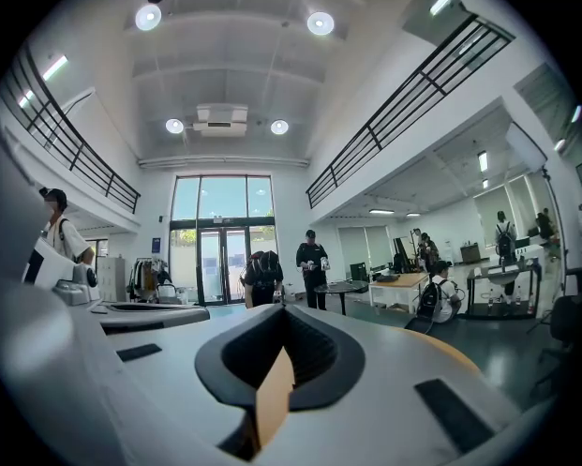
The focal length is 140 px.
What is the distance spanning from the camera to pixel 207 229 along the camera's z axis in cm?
355.6

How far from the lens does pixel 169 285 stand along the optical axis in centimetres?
227.9

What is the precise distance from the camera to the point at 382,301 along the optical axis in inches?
101.58

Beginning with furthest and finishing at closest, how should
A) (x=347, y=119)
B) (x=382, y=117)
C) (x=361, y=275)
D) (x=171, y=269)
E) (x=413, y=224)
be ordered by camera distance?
(x=413, y=224) → (x=361, y=275) → (x=171, y=269) → (x=347, y=119) → (x=382, y=117)

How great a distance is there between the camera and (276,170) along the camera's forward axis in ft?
14.100

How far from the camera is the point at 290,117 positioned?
3394mm

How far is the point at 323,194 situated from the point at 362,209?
4.129 feet

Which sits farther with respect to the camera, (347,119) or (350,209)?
(350,209)

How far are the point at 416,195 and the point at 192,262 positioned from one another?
242.95 inches

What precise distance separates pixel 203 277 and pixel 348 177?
13.698 ft

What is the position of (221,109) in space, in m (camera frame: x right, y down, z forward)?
(-1.576, -2.842, 2.433)

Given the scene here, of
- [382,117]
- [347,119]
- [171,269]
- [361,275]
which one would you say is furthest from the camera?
[361,275]

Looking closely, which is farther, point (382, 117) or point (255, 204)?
point (255, 204)

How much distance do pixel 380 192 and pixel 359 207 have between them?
0.890 metres

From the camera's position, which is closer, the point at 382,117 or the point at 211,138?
the point at 382,117

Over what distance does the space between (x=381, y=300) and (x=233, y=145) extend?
5.711m

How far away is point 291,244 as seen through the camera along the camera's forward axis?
155.33 inches

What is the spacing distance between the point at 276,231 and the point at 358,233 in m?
2.981

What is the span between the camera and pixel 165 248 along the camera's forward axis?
9.633ft

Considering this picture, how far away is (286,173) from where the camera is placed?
435.2 cm

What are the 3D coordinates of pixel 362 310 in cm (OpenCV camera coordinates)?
(129.2, 140.6, 221.9)

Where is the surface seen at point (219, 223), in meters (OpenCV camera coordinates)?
(-1.965, -0.261, 3.656)

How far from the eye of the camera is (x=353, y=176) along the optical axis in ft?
7.948
